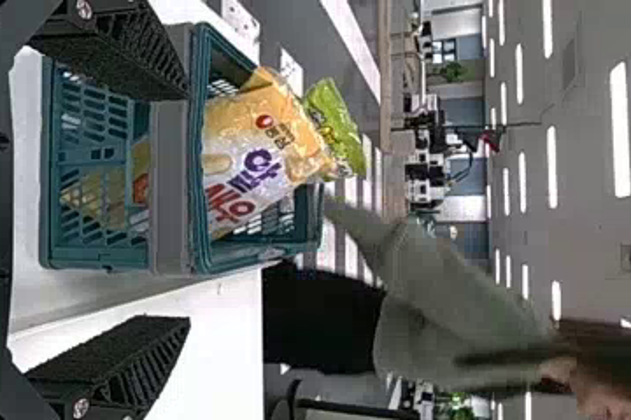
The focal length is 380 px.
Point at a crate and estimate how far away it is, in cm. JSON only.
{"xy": [111, 231], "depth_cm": 32.4}
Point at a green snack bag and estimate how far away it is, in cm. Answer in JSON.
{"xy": [325, 104], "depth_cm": 41.8}
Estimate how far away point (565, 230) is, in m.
5.33
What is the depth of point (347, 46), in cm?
442.5
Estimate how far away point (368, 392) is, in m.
5.24
